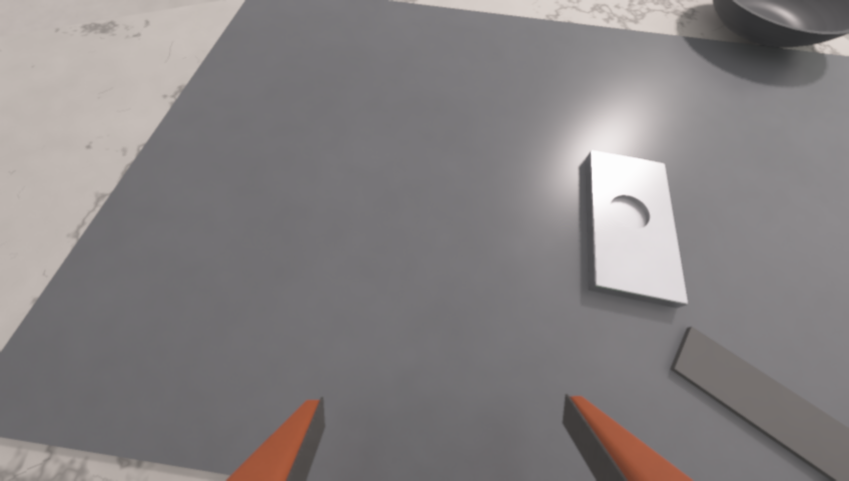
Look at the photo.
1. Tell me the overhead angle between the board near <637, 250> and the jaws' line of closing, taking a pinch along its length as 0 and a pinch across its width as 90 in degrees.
78°
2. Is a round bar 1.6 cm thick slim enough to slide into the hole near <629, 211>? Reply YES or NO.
YES
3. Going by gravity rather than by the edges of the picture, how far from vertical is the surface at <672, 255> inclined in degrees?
90°
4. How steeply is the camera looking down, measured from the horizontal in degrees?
64°
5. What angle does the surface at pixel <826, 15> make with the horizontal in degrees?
47°
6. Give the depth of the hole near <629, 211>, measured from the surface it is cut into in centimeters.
0.4 cm
